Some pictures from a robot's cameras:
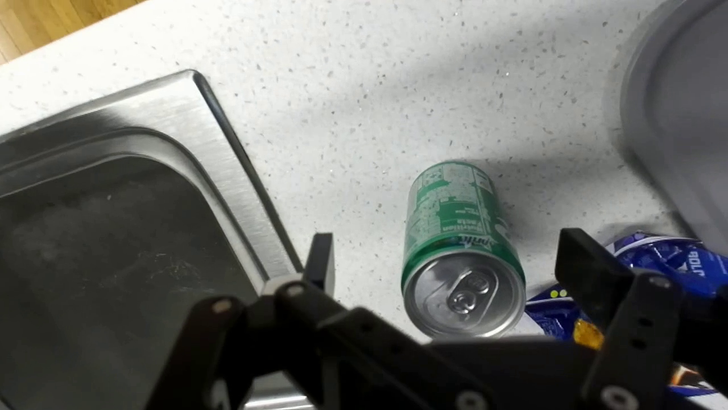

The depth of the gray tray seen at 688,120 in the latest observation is 236 mm.
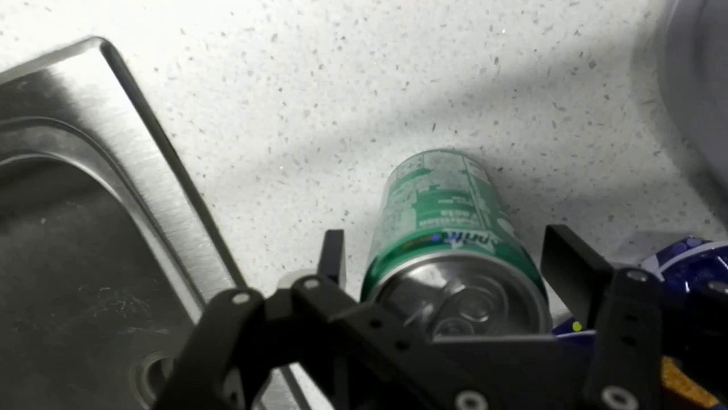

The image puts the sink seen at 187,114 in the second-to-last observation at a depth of 271 mm.
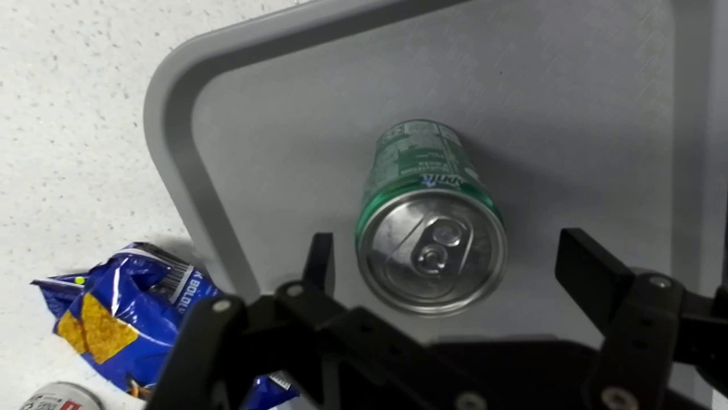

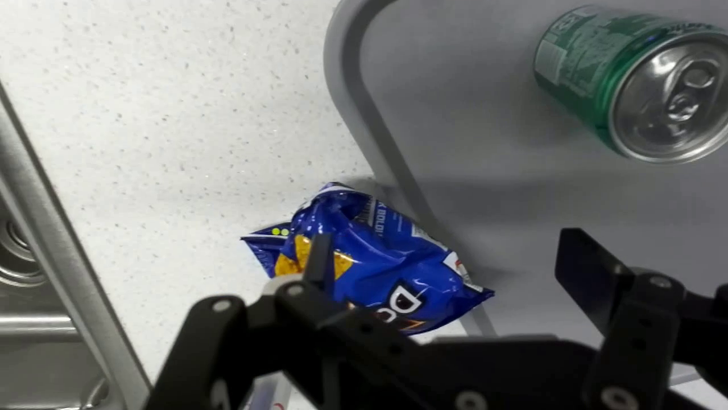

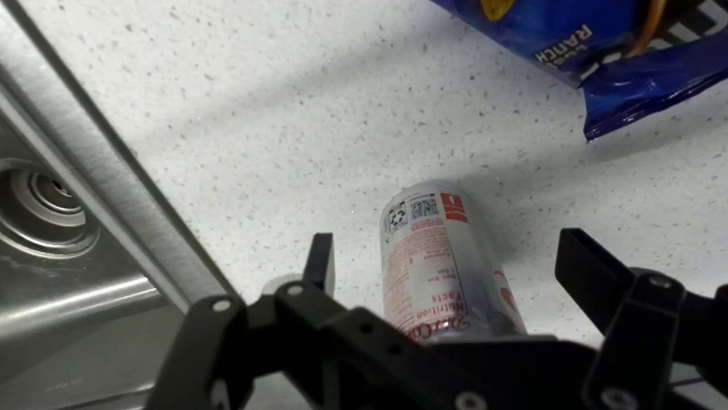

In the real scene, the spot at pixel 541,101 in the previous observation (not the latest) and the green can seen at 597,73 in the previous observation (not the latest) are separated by 95 mm, point to point.
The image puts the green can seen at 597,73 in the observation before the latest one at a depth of 175 mm.
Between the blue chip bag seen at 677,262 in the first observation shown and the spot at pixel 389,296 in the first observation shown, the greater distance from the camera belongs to the spot at pixel 389,296 in the first observation shown.
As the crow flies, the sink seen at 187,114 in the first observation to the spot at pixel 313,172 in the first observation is 89 mm.
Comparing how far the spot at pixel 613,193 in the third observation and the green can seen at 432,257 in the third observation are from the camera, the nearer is the green can seen at 432,257 in the third observation.
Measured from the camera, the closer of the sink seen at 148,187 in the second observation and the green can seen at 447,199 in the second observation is the green can.
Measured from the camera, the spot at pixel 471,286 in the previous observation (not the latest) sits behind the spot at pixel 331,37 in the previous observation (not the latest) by 55 mm.
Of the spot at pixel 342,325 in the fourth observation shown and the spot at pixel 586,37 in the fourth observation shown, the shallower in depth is the spot at pixel 342,325 in the fourth observation shown.
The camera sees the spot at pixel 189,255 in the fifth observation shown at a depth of 253 mm.
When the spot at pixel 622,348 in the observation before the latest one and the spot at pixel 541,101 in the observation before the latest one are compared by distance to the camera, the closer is the spot at pixel 622,348 in the observation before the latest one.
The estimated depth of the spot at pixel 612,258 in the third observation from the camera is 130 mm.
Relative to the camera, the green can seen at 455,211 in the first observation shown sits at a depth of 203 mm.
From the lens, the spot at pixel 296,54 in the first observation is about 248 mm away.
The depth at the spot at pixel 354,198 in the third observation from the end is 257 mm.
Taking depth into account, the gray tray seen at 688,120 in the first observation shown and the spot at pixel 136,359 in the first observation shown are 539 mm apart.
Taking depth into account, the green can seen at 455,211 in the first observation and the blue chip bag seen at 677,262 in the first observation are 135 mm apart.
